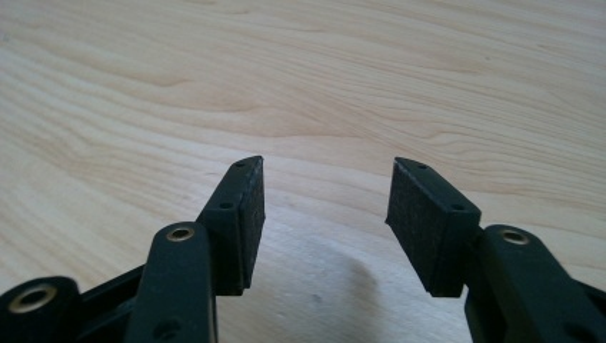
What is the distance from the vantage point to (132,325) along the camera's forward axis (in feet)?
0.160

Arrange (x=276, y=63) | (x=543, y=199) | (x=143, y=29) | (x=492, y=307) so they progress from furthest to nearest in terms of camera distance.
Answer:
(x=143, y=29)
(x=276, y=63)
(x=543, y=199)
(x=492, y=307)

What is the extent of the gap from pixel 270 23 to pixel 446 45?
133mm

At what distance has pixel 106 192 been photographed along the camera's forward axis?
0.452 ft

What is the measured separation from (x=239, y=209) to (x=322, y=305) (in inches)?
2.32

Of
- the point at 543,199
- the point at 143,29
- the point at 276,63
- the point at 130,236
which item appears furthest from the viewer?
the point at 143,29

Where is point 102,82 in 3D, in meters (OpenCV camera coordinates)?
(-0.120, -0.054, 0.186)

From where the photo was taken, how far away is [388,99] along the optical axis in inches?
7.35

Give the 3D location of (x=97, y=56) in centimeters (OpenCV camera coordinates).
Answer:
(-13.4, -7.6, 20.2)

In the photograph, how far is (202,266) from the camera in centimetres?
6.0

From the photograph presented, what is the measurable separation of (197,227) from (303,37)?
191 mm

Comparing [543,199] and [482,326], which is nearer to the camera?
[482,326]

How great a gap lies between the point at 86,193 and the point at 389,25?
233mm

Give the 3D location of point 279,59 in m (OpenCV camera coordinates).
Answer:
(-0.015, -0.075, 0.206)

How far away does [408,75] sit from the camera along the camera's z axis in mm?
203

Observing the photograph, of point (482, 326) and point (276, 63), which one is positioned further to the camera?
point (276, 63)

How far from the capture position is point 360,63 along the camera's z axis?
8.21 inches

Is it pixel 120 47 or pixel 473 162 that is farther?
pixel 120 47

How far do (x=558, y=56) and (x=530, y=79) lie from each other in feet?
0.149

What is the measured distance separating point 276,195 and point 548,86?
19.8 centimetres

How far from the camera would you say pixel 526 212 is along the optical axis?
0.470 ft

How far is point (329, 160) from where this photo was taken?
0.154m

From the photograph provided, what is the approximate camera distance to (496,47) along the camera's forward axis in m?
0.231
